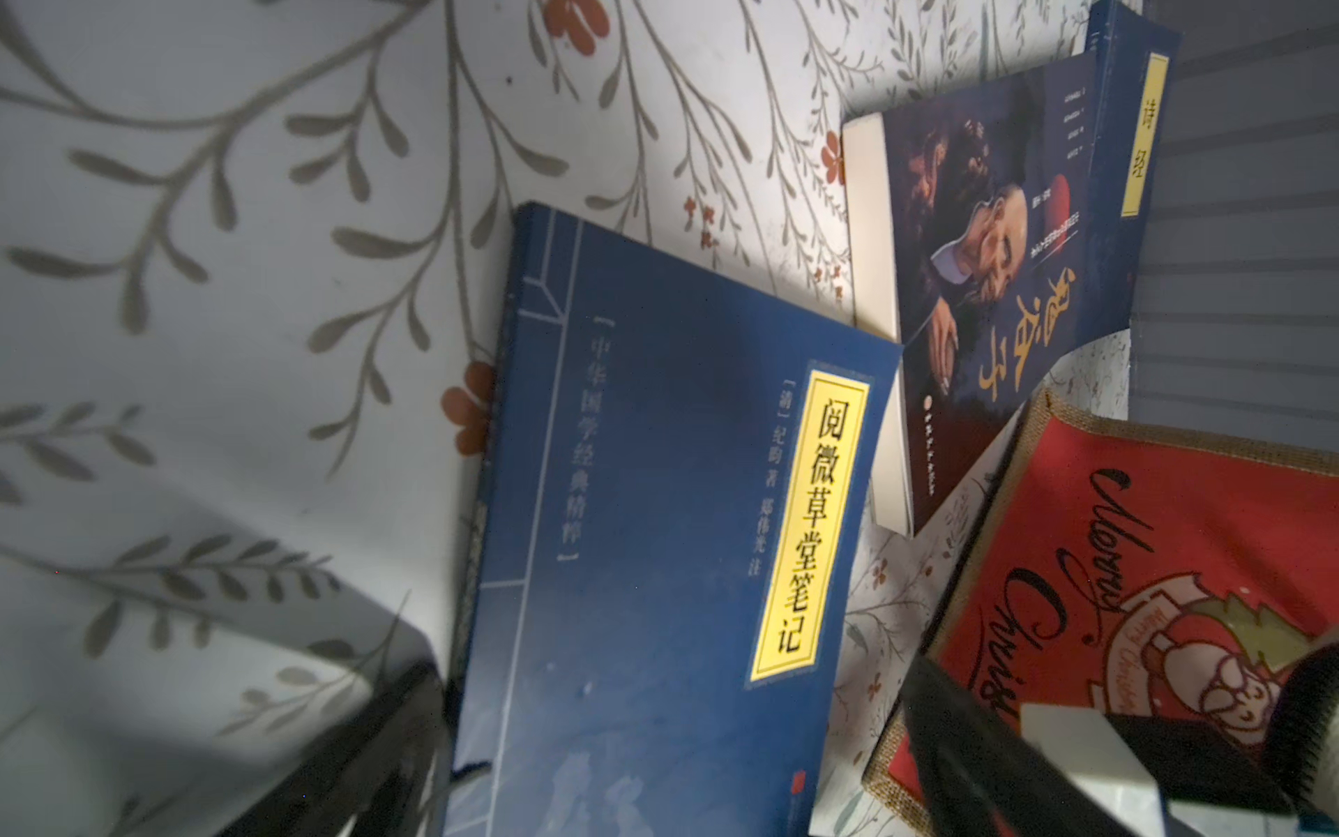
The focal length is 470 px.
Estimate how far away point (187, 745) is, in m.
0.072
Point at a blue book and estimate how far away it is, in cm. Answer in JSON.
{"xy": [690, 402], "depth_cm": 10.7}
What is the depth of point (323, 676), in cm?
8.3
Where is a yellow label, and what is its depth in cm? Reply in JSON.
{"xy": [834, 399], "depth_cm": 13.6}
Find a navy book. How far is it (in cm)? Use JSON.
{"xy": [1132, 47], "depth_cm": 26.9}
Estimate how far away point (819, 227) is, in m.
0.145
